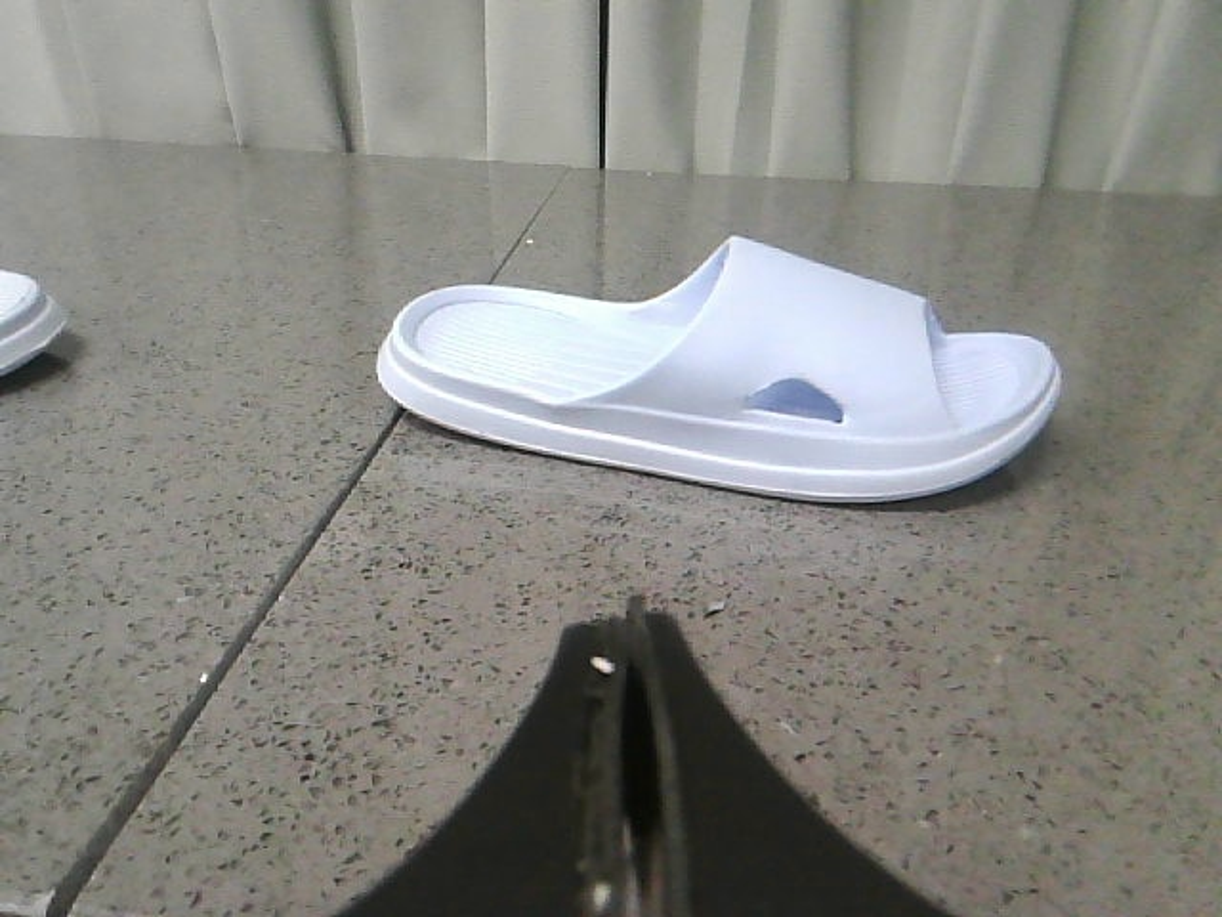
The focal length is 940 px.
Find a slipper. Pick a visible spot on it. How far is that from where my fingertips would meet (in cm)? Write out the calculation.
Where the fingertips would meet: pixel (629, 694), depth ≈ 11.7 cm
Slipper: pixel (783, 373), depth ≈ 29.9 cm
Forward = object depth - fingertip depth = 29.9 - 11.7 = 18.2 cm
Right of the fingertips ≈ 5.4 cm
Down from the fingertips ≈ -5.2 cm
Straight-line distance = √(forward² + right² + down²) = √(18.2² + 5.4² + (-5.2)²) = 19.7 cm
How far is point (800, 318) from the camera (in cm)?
31.2
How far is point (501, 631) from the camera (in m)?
0.24
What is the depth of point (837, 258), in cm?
54.1
